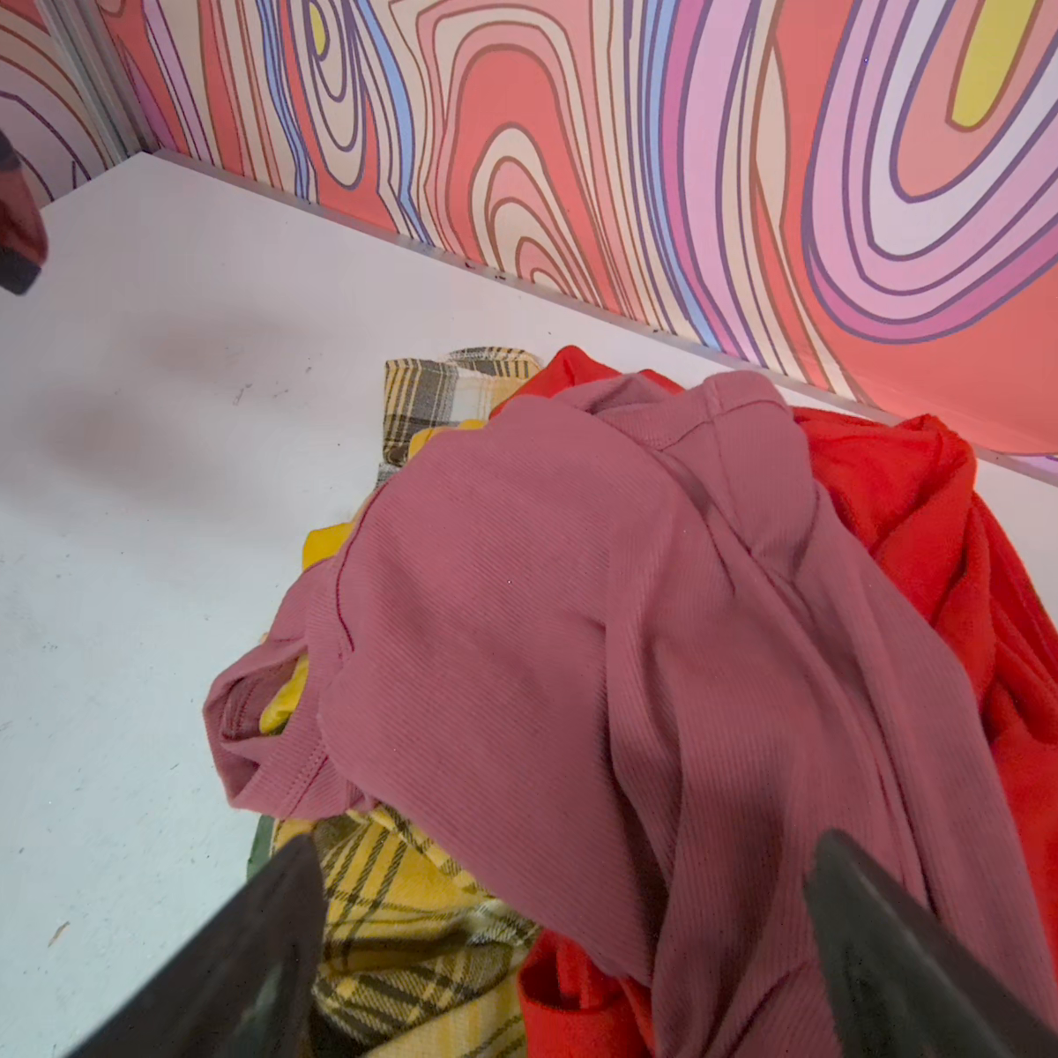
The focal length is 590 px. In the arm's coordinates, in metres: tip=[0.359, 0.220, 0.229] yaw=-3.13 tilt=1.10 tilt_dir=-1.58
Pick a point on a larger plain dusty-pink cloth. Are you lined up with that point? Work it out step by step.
Larger plain dusty-pink cloth: at (629, 674)
Spot straight below the gripper: (537, 915)
Error right in the picture ≈ 0.025 m
Error up in the picture ≈ 0.053 m
Picture right, in the arm's axes = (cos(yaw), sin(yaw)) = (cos(-3.13), sin(-3.13)) = (-1.000, -0.012)
Picture up, in the arm's axes = (-sin(yaw), cos(yaw)) = (0.012, -1.000)
Move = error right · picture right + error up · picture up = 0.025 · (-1.000, -0.012) + 0.053 · (0.012, -1.000) = (-0.024, -0.053) m
Goal = tip + move = (0.359, 0.220) + (-0.024, -0.053) = (0.335, 0.167) m
Length of the move = √((-0.024)² + (-0.053)²) = 0.058 m
Lined up (within 0.02 m)? 0.058 ≥ 0.02, so no
